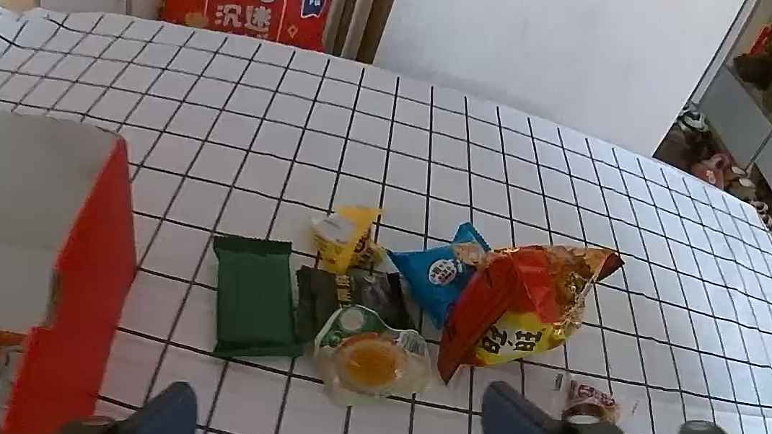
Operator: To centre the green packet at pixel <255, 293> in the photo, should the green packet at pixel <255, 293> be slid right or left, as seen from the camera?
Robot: right
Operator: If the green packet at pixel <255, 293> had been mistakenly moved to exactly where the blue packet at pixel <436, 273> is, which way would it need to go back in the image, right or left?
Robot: left
